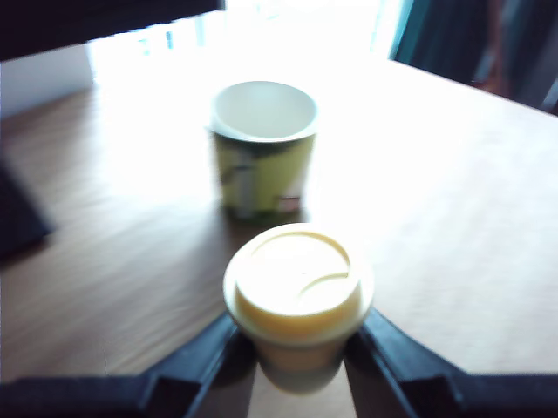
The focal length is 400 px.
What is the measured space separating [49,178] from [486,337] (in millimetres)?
336

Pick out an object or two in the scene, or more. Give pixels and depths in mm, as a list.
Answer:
- cup [263, 148]: 239 mm
- cream-white capsule [299, 297]: 88 mm

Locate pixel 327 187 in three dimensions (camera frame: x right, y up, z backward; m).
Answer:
(0.041, 0.018, -0.330)

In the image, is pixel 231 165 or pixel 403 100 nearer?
pixel 231 165

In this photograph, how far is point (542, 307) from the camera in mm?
250

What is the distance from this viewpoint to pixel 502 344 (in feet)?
0.758

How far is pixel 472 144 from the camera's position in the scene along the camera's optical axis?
0.386 metres

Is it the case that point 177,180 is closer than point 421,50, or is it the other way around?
point 177,180

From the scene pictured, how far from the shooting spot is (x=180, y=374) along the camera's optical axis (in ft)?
0.260

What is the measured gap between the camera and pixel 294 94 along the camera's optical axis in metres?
0.275

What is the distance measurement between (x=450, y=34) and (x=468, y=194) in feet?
3.059

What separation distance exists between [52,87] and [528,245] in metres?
0.468

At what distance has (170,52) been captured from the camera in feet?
1.702

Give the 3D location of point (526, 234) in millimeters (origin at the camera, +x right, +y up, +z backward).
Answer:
(185, -19, -297)

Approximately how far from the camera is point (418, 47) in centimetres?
110.5

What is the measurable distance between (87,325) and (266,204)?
133mm

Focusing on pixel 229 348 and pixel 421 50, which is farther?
pixel 421 50

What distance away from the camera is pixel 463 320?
24.2cm
